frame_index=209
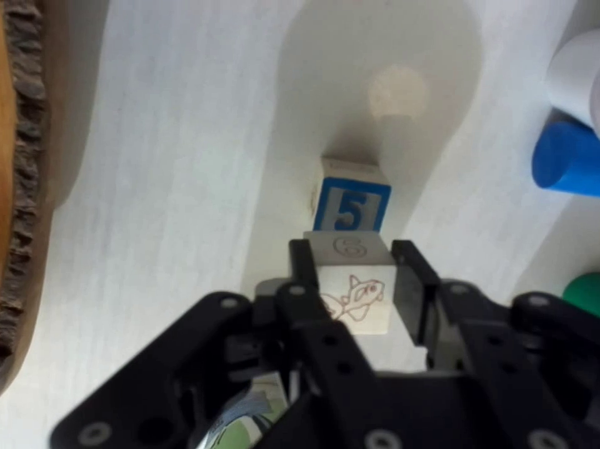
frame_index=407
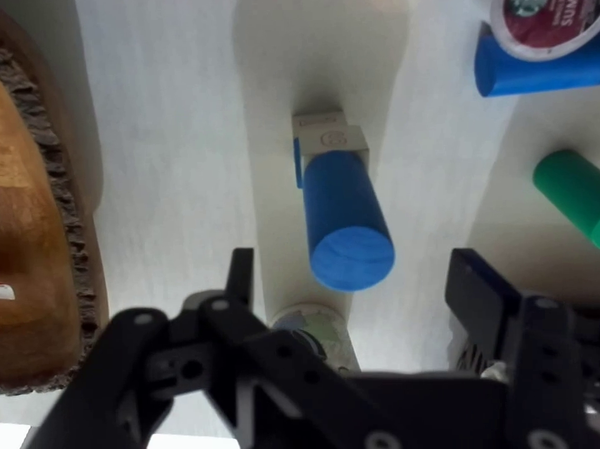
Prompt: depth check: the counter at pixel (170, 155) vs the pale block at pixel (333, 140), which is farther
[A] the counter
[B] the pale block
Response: A

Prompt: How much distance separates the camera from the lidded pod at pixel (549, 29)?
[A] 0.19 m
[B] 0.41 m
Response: A

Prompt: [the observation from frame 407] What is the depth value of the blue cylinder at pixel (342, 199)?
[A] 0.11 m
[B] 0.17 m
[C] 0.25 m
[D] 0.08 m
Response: B

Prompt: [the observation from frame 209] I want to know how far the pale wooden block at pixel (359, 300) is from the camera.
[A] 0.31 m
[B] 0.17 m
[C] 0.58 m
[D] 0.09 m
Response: B

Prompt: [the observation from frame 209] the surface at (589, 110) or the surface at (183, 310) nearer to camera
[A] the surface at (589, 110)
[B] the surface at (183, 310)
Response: A

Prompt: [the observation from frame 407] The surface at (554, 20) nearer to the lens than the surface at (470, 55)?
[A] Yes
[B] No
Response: A

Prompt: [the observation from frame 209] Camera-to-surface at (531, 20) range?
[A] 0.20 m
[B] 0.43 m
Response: A

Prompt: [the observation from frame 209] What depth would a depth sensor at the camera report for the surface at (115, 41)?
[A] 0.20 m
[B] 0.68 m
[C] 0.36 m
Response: A

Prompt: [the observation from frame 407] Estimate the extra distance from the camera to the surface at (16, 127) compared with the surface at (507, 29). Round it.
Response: 0.03 m

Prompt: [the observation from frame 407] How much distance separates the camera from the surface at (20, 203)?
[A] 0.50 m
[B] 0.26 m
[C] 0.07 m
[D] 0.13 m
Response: B

